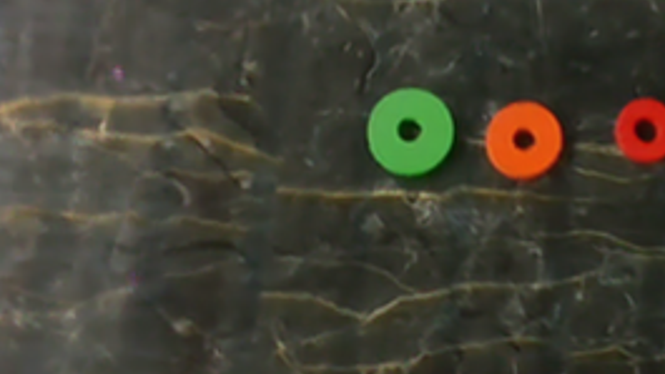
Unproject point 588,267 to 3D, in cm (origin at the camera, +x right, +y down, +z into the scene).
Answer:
(9.9, 3.2, 43.3)

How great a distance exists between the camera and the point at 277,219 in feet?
1.50

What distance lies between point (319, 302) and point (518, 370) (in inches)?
3.20

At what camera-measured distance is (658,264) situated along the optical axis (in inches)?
16.86

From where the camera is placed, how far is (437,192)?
0.45m

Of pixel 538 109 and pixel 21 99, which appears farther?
pixel 21 99

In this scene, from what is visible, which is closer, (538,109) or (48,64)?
(538,109)

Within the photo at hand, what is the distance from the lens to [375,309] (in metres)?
0.44

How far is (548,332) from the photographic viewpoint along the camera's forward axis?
1.417ft

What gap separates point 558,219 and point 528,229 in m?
0.01

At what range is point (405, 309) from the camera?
0.44 metres

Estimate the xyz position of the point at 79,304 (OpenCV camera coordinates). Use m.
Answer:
(-0.096, 0.045, 0.464)

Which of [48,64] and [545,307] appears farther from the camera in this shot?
[48,64]

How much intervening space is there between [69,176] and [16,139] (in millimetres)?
26

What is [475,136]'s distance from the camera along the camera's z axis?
1.467ft

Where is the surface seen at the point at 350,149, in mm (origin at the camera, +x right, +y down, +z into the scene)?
(7, -15, 455)

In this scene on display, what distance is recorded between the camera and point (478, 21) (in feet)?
1.49

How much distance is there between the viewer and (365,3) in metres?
0.46

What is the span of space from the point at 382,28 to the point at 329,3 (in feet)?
0.08

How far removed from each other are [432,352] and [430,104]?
9.7 centimetres

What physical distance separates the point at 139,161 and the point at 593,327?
0.625 feet
